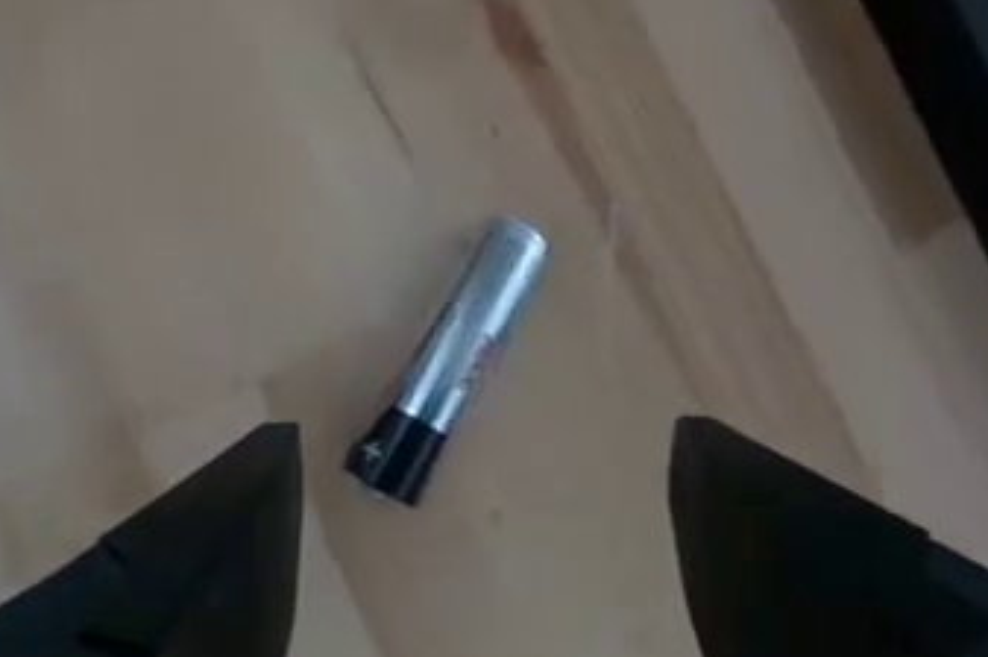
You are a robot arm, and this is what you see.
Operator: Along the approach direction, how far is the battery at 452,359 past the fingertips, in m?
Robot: 0.046 metres.
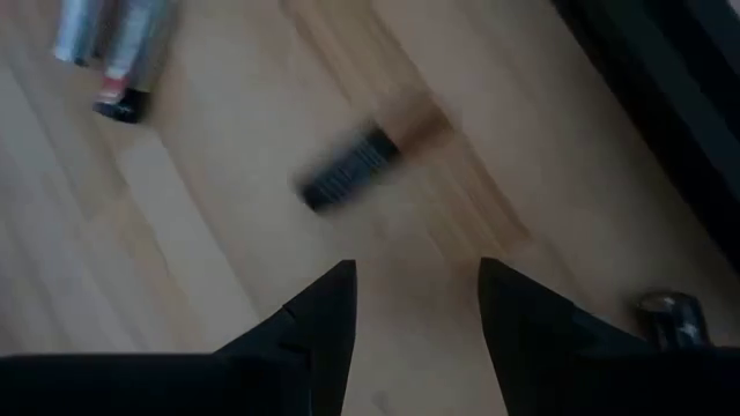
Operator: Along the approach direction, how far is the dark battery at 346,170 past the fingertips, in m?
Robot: 0.023 metres.
